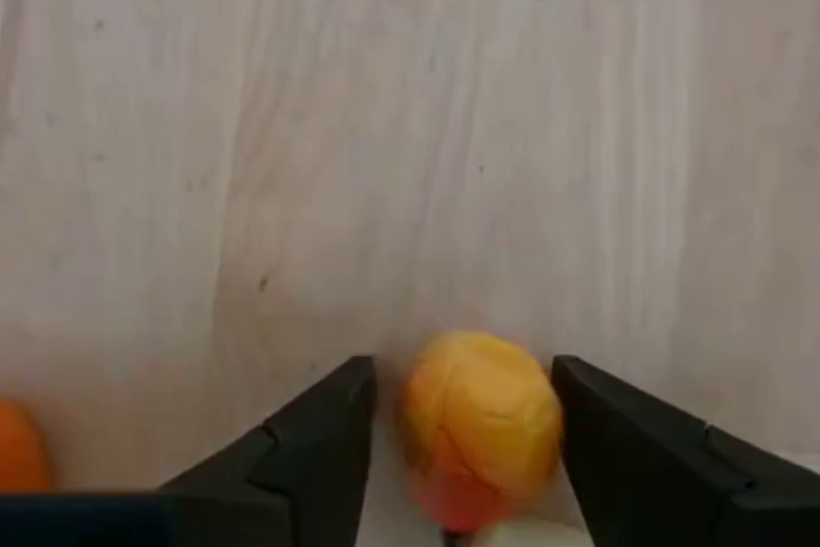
**Question:** I'm about to grab the fruit at x=481, y=420. How wide is it? Reply in plain English.
**Answer:** A grasp on the fruit at x=481, y=420 requires a jaw opening of about 2.6 cm.

